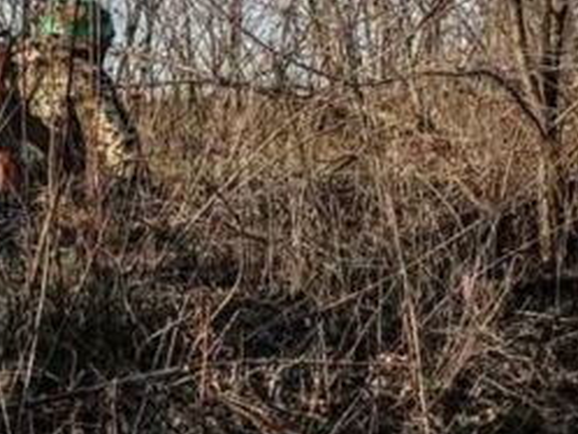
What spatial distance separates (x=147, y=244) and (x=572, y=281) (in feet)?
4.51

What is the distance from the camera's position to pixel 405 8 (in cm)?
624

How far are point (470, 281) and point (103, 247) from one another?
1.02 meters

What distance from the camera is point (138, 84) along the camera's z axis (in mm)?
5224

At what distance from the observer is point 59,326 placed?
14.5 feet

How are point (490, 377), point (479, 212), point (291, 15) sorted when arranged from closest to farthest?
point (490, 377), point (479, 212), point (291, 15)

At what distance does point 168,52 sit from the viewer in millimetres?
5610

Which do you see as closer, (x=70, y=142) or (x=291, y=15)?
(x=70, y=142)

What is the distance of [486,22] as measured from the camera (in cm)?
623

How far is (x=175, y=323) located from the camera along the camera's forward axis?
4.30m

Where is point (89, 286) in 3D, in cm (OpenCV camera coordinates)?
(-53, 19, 450)

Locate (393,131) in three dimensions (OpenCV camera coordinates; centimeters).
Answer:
(32, -27, 537)

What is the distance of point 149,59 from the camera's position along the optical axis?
5.18 meters

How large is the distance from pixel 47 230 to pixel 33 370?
1.14ft

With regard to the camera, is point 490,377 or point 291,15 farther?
point 291,15

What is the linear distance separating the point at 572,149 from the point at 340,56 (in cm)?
119

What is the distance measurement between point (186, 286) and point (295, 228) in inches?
14.0

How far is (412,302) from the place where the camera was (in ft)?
12.6

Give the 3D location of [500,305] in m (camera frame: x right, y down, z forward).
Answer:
(0.50, 0.21, 4.18)

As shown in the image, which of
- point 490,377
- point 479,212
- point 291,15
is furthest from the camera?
point 291,15

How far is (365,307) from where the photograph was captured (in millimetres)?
4732

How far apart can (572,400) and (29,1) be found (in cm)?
187

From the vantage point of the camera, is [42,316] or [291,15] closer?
[42,316]
